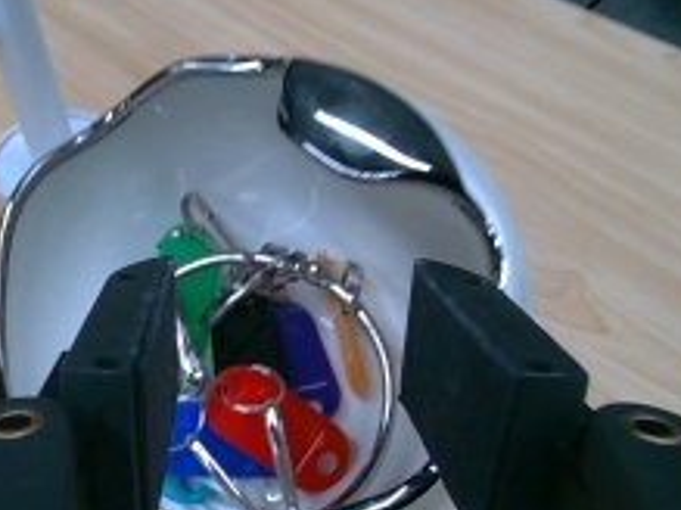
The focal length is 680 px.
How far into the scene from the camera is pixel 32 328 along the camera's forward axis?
0.174 meters

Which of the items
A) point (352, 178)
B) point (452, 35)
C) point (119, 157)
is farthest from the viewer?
point (452, 35)

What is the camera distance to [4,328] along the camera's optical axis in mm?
163

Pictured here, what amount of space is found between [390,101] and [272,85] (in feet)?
0.131

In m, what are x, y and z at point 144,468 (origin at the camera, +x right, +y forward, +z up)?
(-0.023, 0.076, -0.025)

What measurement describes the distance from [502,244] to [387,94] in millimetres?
42

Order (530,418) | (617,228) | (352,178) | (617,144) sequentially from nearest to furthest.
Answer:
(530,418), (352,178), (617,228), (617,144)

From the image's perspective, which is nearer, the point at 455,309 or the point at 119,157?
the point at 455,309

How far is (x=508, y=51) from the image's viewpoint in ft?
1.191

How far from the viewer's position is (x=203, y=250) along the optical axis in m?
0.213

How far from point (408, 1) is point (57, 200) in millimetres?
265

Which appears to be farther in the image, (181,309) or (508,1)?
(508,1)

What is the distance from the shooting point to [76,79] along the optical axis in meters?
0.332

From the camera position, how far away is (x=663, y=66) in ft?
1.184

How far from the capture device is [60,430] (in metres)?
0.065

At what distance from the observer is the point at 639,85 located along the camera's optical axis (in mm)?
351

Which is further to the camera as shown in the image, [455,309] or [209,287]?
[209,287]

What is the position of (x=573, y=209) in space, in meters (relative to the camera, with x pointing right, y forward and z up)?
(0.095, 0.299, 0.018)

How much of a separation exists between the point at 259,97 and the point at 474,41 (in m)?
0.212

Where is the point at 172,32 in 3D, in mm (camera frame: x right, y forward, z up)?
(-90, 359, 119)

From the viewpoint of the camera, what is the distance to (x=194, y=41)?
1.165ft

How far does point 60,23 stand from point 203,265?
0.229 m

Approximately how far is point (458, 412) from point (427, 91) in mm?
270
